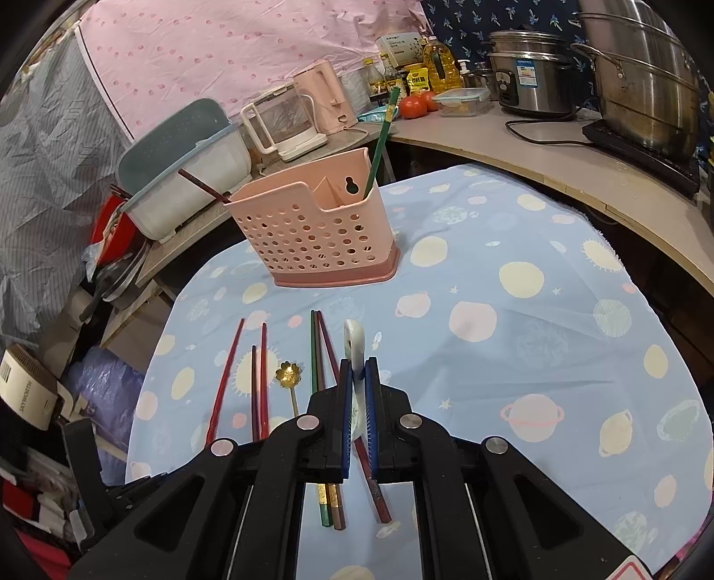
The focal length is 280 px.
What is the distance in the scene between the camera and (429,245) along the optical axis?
13.55 inches

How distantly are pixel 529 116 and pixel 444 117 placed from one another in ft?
0.831

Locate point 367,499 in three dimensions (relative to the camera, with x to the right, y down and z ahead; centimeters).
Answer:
(0.7, 15.2, 17.2)

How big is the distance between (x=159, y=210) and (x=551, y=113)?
1.066 meters

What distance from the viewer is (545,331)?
21.2 centimetres

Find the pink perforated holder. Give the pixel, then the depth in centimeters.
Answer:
(313, 232), 29.8 centimeters

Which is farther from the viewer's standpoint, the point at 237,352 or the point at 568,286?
the point at 237,352

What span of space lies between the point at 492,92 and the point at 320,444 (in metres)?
1.066

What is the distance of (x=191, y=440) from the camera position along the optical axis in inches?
9.99

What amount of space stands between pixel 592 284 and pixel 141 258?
104.4cm

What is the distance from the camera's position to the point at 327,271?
343mm

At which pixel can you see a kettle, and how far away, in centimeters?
[324, 98], 66.8 centimeters

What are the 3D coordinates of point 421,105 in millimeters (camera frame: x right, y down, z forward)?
(192, -605, 692)

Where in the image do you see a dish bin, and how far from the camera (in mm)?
(172, 198), 575 mm

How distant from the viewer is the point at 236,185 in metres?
0.668

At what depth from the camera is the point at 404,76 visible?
30.69 inches

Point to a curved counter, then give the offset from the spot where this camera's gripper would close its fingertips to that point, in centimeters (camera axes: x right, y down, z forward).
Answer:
[558, 165], offset (33.1, -26.1, 20.3)

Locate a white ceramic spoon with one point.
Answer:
[353, 344]

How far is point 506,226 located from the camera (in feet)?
1.057

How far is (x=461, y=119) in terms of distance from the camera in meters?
0.604

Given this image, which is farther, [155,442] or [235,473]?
[155,442]

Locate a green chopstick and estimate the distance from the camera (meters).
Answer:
[379,143], 0.247 meters

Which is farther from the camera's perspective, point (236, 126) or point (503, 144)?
point (236, 126)
